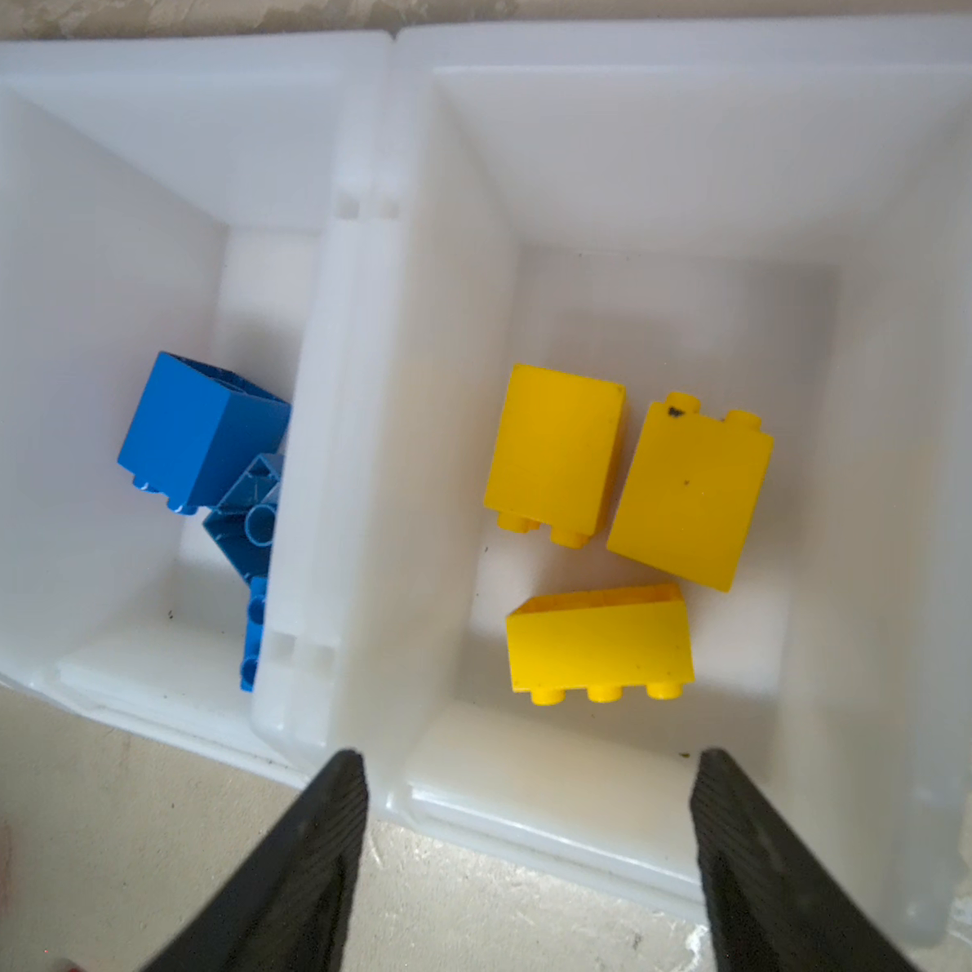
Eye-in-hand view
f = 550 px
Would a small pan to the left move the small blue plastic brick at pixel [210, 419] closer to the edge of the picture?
No.
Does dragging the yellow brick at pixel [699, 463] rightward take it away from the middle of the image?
Yes.
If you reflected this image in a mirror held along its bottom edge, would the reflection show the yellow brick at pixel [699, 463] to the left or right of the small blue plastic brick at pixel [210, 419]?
Right.
